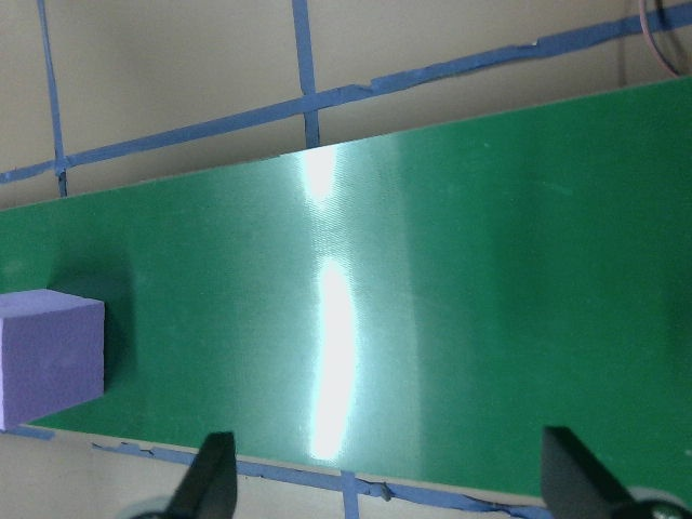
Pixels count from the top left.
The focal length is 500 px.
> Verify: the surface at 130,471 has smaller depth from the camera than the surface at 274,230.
No
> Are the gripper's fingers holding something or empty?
The gripper's fingers are empty.
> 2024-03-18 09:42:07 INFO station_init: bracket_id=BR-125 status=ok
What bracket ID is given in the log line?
BR-125
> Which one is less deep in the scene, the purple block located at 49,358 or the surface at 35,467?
The purple block located at 49,358, by the look of it.
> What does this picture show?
A gripper's dark fingertips are over a shiny green board with a purple block at its left, on a beige surface marked with blue tape.
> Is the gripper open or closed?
It is open.
